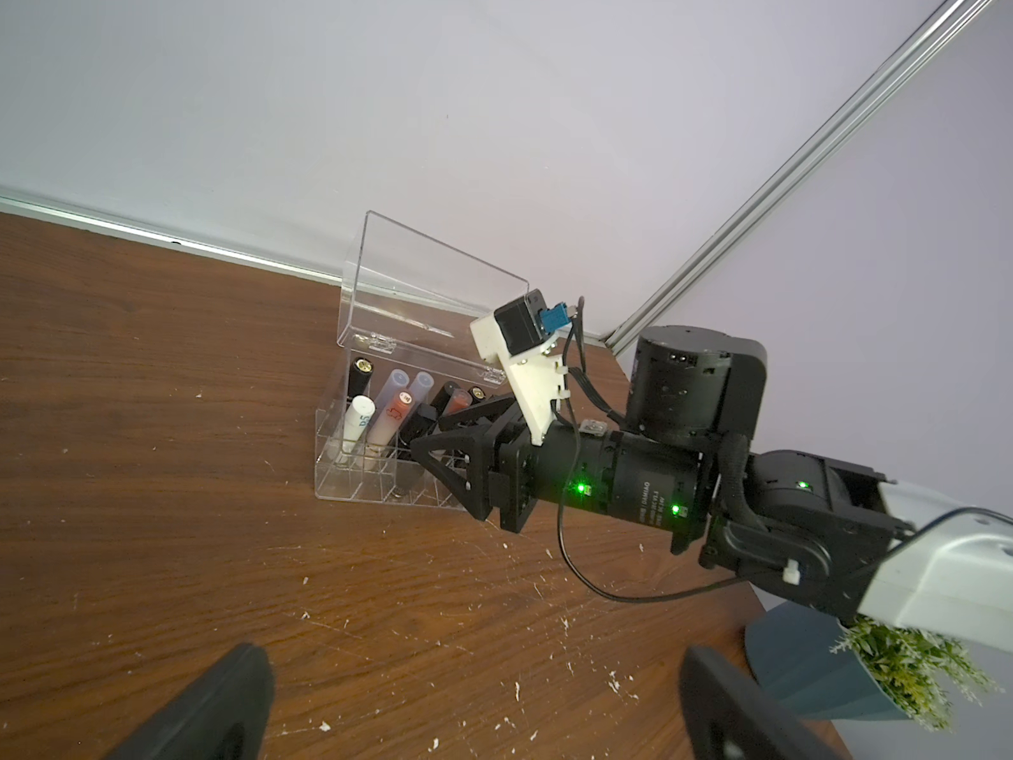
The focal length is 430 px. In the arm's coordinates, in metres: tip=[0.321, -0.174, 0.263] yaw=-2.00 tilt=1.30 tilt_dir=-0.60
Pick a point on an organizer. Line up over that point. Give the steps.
Organizer: at (361, 486)
Where the gripper would land: below the image
Offset right in the image ≈ 0.026 m
Offset up in the image ≈ 0.193 m
Image right, in the arm's axes = (cos(yaw), sin(yaw)) = (cos(-2.00), sin(-2.00)) = (-0.416, -0.909)
Image up, in the arm's axes = (-sin(yaw), cos(yaw)) = (0.909, -0.416)
Move = offset right × image right + offset up × image up = 0.026 × (-0.416, -0.909) + 0.193 × (0.909, -0.416) = (0.165, -0.104) m
New position = tip + move = (0.321, -0.174) + (0.165, -0.104) = (0.486, -0.278) m
Length of the move = √(0.165² + (-0.104)²) = 0.195 m
Already lined up (within 0.02 m)? 0.195 ≥ 0.02, so no
